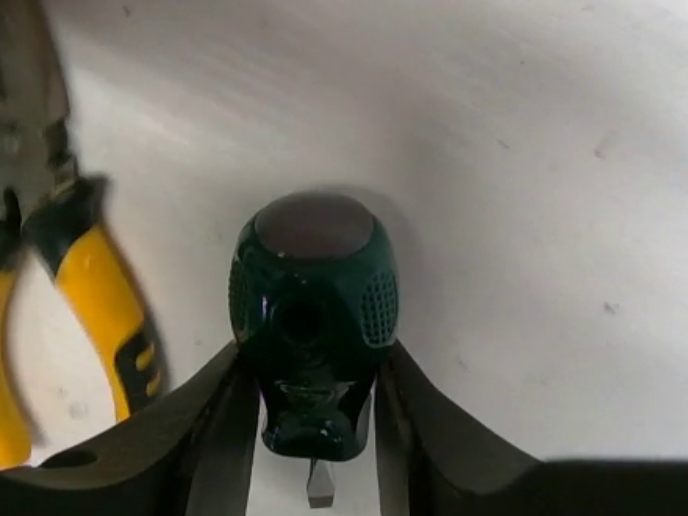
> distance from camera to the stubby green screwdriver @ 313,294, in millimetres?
119
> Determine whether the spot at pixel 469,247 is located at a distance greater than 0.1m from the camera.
yes
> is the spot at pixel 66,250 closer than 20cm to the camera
yes
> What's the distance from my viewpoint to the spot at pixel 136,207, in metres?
0.146
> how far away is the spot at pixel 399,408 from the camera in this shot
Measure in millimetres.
100
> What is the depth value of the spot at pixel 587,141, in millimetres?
129
